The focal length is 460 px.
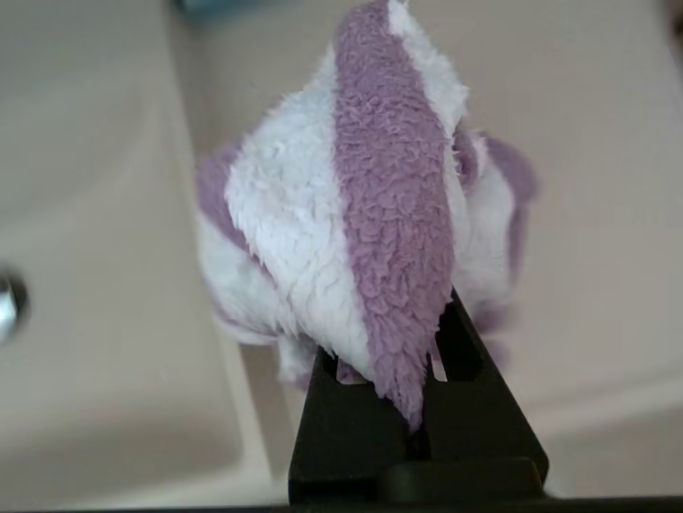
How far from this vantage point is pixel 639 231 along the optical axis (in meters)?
0.335

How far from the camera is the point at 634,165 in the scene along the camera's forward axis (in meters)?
0.337

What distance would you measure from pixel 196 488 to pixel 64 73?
339mm

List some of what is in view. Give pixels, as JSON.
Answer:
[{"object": "towel", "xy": [356, 214]}]

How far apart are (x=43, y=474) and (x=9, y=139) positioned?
1.023 feet

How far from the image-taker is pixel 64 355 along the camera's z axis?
47.9 cm

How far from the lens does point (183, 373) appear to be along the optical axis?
435mm

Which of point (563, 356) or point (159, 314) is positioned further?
point (159, 314)

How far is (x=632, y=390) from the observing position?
0.330 m

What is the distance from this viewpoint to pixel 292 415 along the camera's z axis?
0.365 metres

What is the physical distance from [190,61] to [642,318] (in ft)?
1.326

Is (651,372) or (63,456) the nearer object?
(651,372)

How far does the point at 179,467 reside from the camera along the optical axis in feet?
1.237

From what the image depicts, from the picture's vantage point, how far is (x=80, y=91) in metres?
0.366

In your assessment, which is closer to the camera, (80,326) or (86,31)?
(86,31)

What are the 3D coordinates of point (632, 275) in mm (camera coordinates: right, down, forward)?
(217, 14, 335)

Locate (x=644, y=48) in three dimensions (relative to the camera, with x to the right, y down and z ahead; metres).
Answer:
(0.229, -0.157, 0.338)

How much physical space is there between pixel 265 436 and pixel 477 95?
0.304 m
